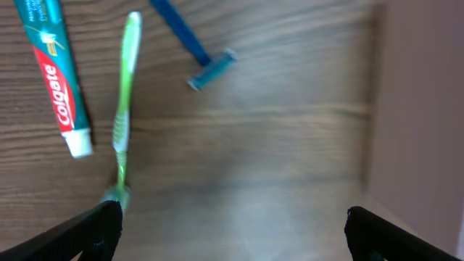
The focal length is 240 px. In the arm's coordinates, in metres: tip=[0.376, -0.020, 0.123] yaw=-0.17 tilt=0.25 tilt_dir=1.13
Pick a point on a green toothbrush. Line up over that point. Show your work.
Green toothbrush: pixel (124, 109)
Where the gripper would land: (221, 137)
Error right in the image ~ -0.085 m
Error up in the image ~ 0.027 m
Image right, in the arm's axes = (cos(yaw), sin(yaw)) = (cos(-0.17), sin(-0.17)) = (0.986, -0.169)
Image up, in the arm's axes = (-sin(yaw), cos(yaw)) = (0.169, 0.986)
Move = error right * image right + error up * image up = -0.085 * (0.986, -0.169) + 0.027 * (0.169, 0.986) = (-0.079, 0.041) m
New position = tip + move = (0.376, -0.020) + (-0.079, 0.041) = (0.297, 0.021) m
Distance to move = sqrt((-0.079)**2 + 0.041**2) = 0.089 m
Lined up before the move (within 0.02 m)? 0.089 >= 0.02, so no
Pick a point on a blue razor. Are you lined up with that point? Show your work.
Blue razor: pixel (196, 51)
Where the gripper would land: (221, 137)
Error right in the image ~ -0.022 m
Error up in the image ~ 0.076 m
Image right, in the arm's axes = (cos(yaw), sin(yaw)) = (cos(-0.17), sin(-0.17)) = (0.986, -0.169)
Image up, in the arm's axes = (-sin(yaw), cos(yaw)) = (0.169, 0.986)
Move = error right * image right + error up * image up = -0.022 * (0.986, -0.169) + 0.076 * (0.169, 0.986) = (-0.009, 0.079) m
New position = tip + move = (0.376, -0.020) + (-0.009, 0.079) = (0.367, 0.059) m
Distance to move = sqrt((-0.009)**2 + 0.079**2) = 0.080 m
Lined up (within 0.02 m)? 0.080 >= 0.02, so no
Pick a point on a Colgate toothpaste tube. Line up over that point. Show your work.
Colgate toothpaste tube: pixel (59, 80)
Where the gripper would land: (221, 137)
Error right in the image ~ -0.129 m
Error up in the image ~ 0.051 m
Image right, in the arm's axes = (cos(yaw), sin(yaw)) = (cos(-0.17), sin(-0.17)) = (0.986, -0.169)
Image up, in the arm's axes = (-sin(yaw), cos(yaw)) = (0.169, 0.986)
Move = error right * image right + error up * image up = -0.129 * (0.986, -0.169) + 0.051 * (0.169, 0.986) = (-0.119, 0.072) m
New position = tip + move = (0.376, -0.020) + (-0.119, 0.072) = (0.257, 0.052) m
Distance to move = sqrt((-0.119)**2 + 0.072**2) = 0.139 m
Lined up before the move (within 0.02 m)? 0.139 >= 0.02, so no
